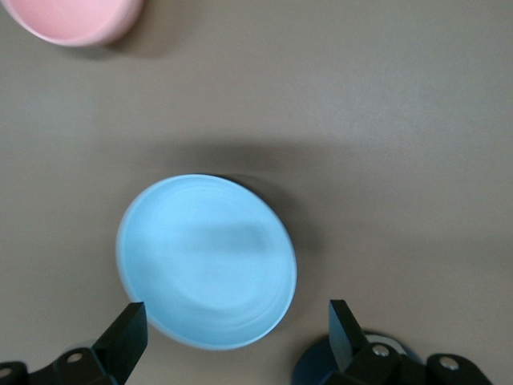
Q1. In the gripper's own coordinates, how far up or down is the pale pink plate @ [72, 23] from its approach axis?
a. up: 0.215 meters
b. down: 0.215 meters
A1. a

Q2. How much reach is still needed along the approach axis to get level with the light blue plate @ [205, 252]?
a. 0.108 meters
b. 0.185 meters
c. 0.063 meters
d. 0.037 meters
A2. b

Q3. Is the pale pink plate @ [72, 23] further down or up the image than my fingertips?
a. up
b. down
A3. a

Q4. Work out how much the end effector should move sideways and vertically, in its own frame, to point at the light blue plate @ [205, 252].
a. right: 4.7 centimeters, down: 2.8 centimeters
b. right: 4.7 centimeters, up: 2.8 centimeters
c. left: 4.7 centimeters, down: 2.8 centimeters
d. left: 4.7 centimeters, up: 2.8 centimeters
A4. c

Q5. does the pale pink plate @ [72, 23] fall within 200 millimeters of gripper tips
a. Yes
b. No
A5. b

